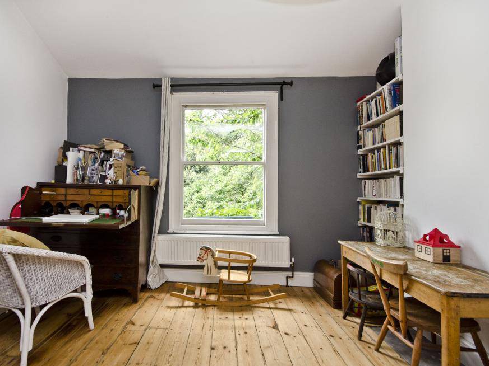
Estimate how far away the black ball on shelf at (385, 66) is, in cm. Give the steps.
Edges: (393, 52), (381, 85)
Actual size ≈ 36.5 cm
Apparent size = √((393 − 381)² + (85 − 52)²) = 35 px
Focal length ≈ 260 px
Depth = focal length × actual size / apparent size = 260 × 36.5 / 35 = 271.1 cm
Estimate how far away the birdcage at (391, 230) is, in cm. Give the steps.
Edges: (389, 208), (389, 246)
Actual size ≈ 33.3 cm
Apparent size = 246 − 208 = 38 px
Depth = focal length × actual size / apparent size = 260 × 33.3 / 38 = 227.8 cm
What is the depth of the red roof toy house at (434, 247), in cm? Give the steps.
Edges: (414, 246), (460, 246)
Actual size ≈ 30.8 cm
Apparent size = 460 − 414 = 46 px
Depth = focal length × actual size / apparent size = 260 × 30.8 / 46 = 174.1 cm
